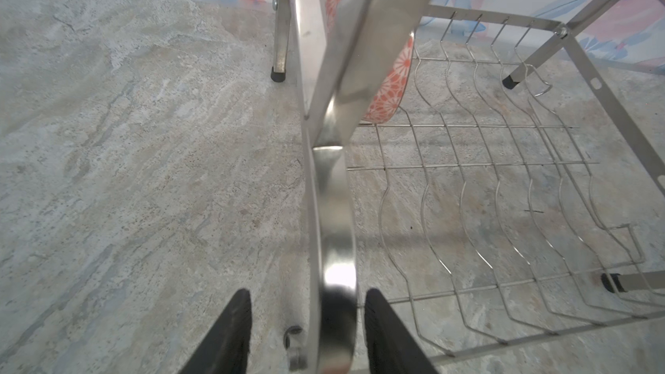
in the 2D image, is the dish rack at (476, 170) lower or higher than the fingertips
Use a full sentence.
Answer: In the 2D image, the dish rack at (476, 170) appears higher than the fingertips.
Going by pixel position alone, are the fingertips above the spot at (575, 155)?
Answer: No.
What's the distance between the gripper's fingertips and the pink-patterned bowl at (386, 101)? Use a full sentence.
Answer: The distance from the fingertips to the pink-patterned bowl is 11.7 cm.
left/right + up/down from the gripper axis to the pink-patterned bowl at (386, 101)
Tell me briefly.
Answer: Go 4.9 cm to the right and 3.8 cm up.
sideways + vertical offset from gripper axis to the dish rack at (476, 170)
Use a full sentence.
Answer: Move the gripper 18.1 cm to the right and 6.0 cm down.
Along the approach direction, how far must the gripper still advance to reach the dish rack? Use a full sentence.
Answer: Along where the gripper points, the separation between its tips and the dish rack is 18.4 cm.
